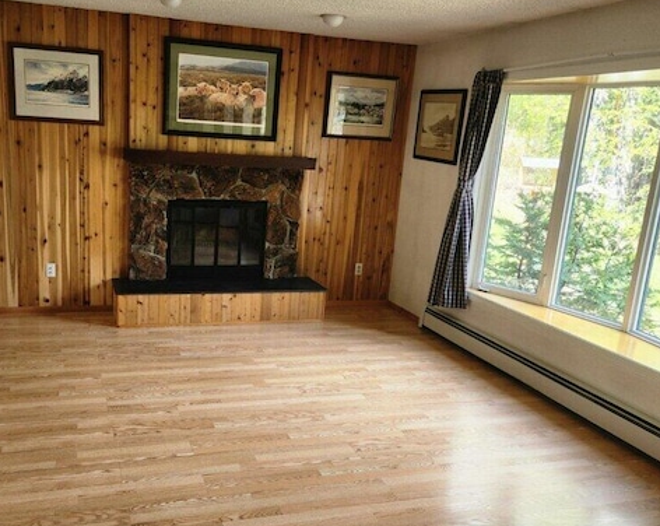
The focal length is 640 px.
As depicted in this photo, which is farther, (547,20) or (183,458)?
(547,20)

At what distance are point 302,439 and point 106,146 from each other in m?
2.97

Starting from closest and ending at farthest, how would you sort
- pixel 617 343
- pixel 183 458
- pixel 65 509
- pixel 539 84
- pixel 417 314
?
pixel 65 509 → pixel 183 458 → pixel 617 343 → pixel 539 84 → pixel 417 314

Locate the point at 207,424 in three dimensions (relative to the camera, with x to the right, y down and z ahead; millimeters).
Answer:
(-661, 872, 3381)

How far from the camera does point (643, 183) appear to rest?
154 inches

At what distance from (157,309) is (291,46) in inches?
96.0

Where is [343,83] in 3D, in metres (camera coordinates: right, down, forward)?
(0.11, -1.55, 5.55)

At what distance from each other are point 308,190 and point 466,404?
249 centimetres

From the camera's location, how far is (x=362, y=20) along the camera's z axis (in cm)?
456

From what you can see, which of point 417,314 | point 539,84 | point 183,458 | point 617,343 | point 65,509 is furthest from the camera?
point 417,314

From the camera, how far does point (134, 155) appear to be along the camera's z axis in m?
4.86

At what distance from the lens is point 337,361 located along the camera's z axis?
4526 mm

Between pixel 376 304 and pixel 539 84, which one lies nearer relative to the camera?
pixel 539 84

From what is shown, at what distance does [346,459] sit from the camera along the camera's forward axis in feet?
10.4

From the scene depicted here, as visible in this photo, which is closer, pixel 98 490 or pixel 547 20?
pixel 98 490

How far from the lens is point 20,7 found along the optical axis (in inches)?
179

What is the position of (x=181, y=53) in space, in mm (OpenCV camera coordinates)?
(-1177, -1648, 4990)

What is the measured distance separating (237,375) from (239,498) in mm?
1400

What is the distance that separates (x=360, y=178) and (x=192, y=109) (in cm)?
163

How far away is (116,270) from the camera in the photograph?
519 centimetres

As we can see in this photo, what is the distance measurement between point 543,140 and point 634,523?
2.62 m

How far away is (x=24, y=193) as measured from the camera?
4807 millimetres

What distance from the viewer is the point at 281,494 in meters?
2.80
